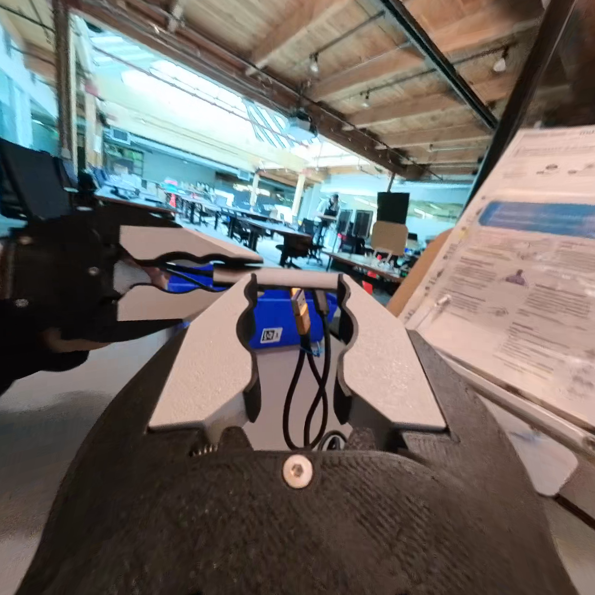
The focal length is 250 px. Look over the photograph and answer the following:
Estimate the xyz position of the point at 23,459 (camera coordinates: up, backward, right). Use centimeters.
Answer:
(-13.4, -20.7, -22.8)

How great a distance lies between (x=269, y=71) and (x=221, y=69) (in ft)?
3.195

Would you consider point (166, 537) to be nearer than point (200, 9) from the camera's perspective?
Yes

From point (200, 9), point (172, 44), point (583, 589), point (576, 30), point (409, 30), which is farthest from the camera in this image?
point (172, 44)

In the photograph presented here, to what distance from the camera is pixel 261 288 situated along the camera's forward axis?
0.200 meters

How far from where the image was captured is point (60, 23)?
3235mm

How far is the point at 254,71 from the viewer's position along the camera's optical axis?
439.9 cm

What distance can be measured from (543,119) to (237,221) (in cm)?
534.2

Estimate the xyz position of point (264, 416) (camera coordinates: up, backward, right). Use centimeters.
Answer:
(-14.8, -31.1, -4.1)

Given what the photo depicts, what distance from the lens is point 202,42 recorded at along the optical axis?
13.479 feet

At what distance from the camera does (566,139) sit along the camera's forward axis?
0.402 meters

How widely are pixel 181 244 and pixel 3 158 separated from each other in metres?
1.139

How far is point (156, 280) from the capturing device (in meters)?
0.223

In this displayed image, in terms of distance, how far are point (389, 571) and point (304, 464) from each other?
20 mm

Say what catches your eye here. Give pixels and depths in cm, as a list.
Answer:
- blue plastic bin (277, 315): 43.8 cm
- black plug (322, 302): 19.7 cm
- orange-gold plug (301, 309): 16.0 cm

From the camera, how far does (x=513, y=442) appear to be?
1.205 ft

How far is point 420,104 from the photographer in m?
4.442

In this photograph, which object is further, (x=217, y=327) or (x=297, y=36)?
(x=297, y=36)
